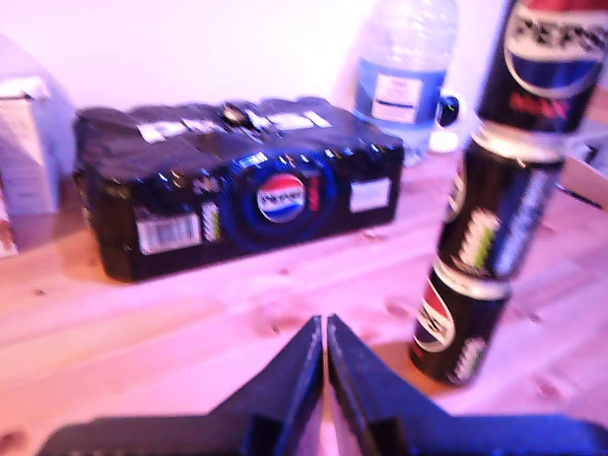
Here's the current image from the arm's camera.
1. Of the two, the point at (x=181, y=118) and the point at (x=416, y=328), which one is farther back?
point at (x=181, y=118)
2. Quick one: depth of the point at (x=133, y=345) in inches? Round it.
16
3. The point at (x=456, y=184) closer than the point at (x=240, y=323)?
yes
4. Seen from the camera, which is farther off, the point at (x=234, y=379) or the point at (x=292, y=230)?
point at (x=292, y=230)
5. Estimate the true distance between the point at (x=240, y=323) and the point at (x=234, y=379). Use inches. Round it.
3
